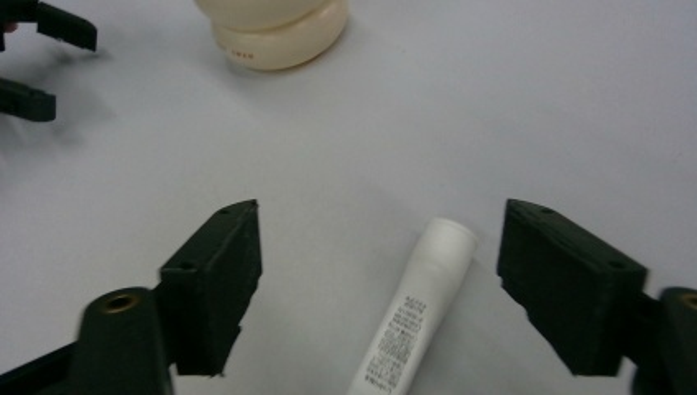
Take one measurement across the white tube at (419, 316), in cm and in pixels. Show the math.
Actual size ≈ 2.0 cm
Edges: (391, 303), (439, 325)
Apparent size = √((439 − 391)² + (325 − 303)²) = 53 px
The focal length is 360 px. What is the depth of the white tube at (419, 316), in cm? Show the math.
Depth = focal length × actual size / apparent size = 360 × 2.0 / 53 = 13.6 cm
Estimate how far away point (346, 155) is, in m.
0.21
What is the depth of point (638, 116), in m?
0.19
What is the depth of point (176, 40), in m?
0.31
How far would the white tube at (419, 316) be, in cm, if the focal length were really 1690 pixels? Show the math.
Depth = focal length × actual size / apparent size = 1690 × 2.0 / 53 = 63.8 cm
